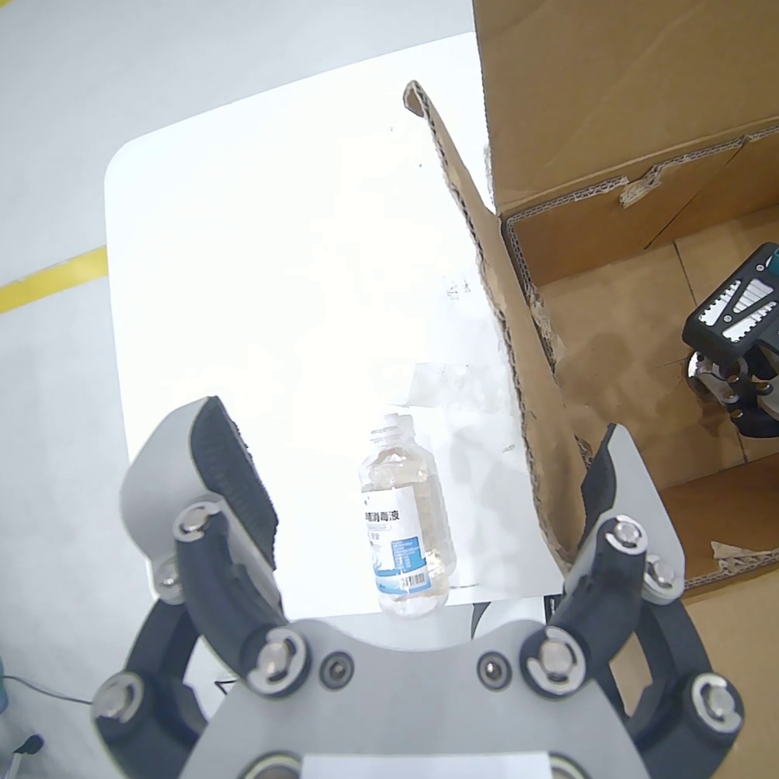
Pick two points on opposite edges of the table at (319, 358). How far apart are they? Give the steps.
True size ~ 58.3 cm
Opposite edges: (276, 90), (360, 612)
Size in the image = sqrt((360 - 276)**2 + (612 - 90)**2) = 529 px
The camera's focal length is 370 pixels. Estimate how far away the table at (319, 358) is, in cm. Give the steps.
Depth = focal length * true size / size in the image = 370 * 58.3 / 529 = 40.8 cm
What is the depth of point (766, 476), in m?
0.29
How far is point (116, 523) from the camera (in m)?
1.13
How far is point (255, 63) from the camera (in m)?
1.06
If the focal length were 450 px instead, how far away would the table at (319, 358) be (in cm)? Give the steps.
Depth = focal length * true size / size in the image = 450 * 58.3 / 529 = 49.6 cm
